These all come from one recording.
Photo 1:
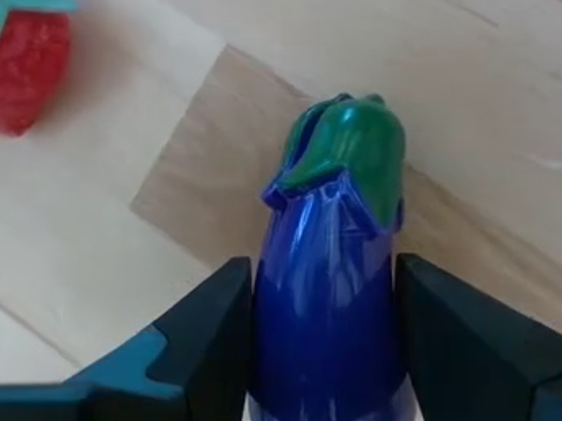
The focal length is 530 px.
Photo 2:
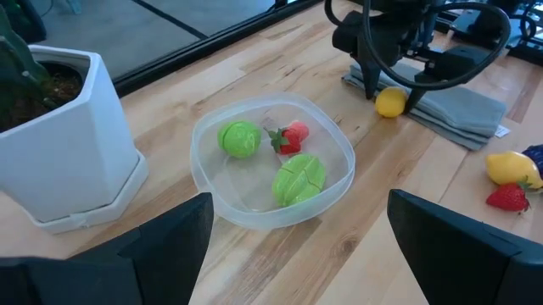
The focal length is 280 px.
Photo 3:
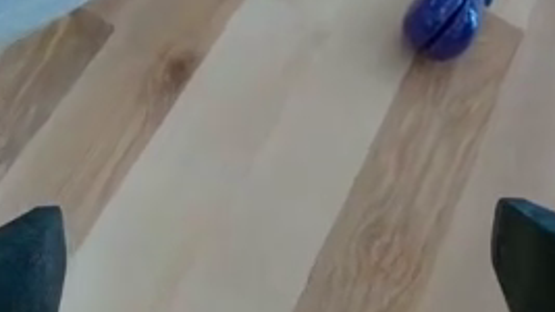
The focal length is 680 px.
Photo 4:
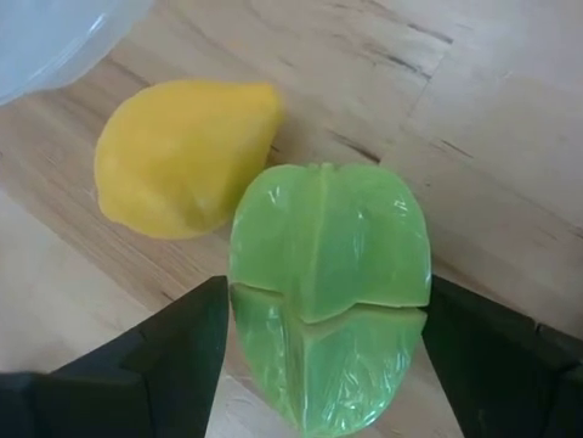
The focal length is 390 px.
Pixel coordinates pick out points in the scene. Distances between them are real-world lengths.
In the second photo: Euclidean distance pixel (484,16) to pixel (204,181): 653 mm.
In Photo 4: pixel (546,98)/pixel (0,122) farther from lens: Pixel (0,122).
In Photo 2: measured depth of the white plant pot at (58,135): 213 mm.
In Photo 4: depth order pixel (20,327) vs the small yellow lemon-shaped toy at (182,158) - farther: Pixel (20,327).
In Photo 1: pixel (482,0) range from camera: 105 mm.
